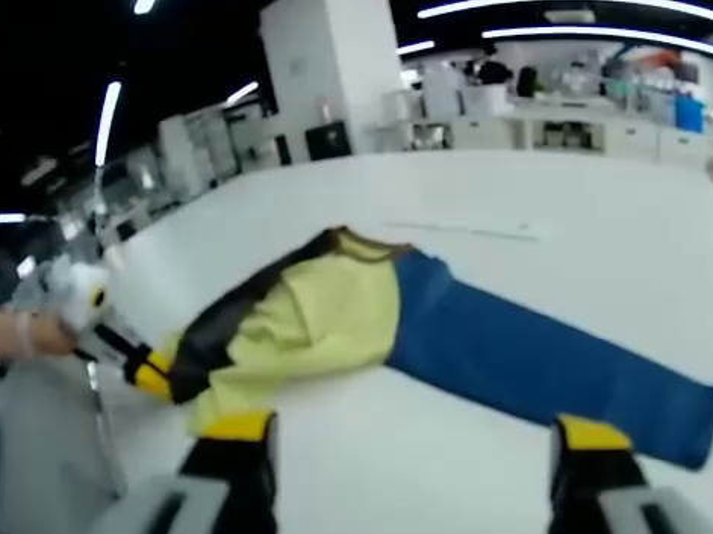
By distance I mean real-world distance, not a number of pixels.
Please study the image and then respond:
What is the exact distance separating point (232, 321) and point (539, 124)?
4.78m

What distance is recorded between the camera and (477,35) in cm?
451.9

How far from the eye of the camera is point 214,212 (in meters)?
1.18

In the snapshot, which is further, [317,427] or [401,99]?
[401,99]

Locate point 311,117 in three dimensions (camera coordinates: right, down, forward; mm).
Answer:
(-507, -1513, 2959)

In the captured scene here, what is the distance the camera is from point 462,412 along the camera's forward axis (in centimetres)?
22.0

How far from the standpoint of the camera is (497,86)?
2003mm

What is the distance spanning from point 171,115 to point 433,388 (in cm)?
668.0

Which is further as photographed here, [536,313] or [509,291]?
[509,291]

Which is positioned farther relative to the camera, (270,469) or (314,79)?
(314,79)

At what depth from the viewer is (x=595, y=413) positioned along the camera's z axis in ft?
0.56

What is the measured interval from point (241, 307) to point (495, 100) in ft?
7.92

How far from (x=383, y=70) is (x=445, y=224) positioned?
3.10 meters

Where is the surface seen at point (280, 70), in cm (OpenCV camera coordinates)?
(-89.2, -208.1, 286.3)

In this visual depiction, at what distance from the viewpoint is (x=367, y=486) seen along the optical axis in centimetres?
18.8

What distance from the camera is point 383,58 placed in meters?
2.83

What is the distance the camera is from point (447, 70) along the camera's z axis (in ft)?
6.73

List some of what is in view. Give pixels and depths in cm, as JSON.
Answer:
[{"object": "blue template", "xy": [547, 363], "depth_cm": 22.7}, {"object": "garment", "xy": [305, 316], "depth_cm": 36.8}, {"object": "pillar", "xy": [335, 61], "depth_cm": 247.3}]
